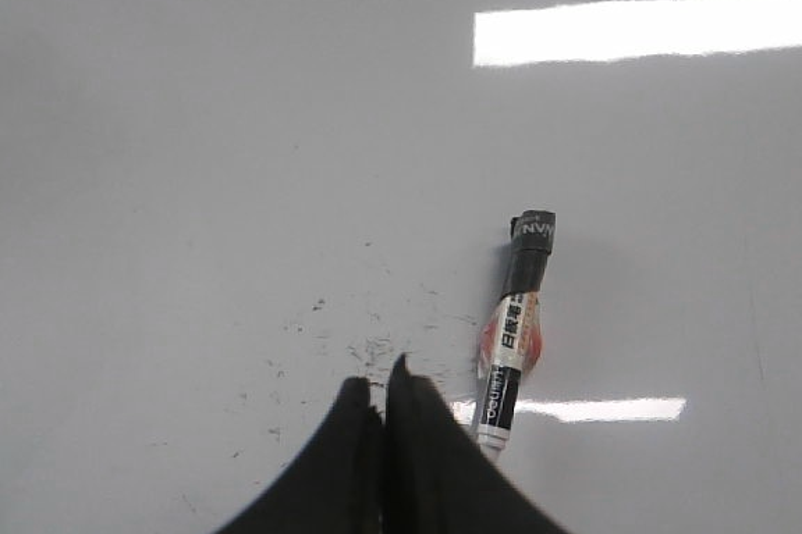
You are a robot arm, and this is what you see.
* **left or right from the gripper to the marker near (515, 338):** right
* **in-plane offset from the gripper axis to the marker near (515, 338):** right 6.1 centimeters, down 6.8 centimeters
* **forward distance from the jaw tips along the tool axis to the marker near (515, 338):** 18.9 centimeters
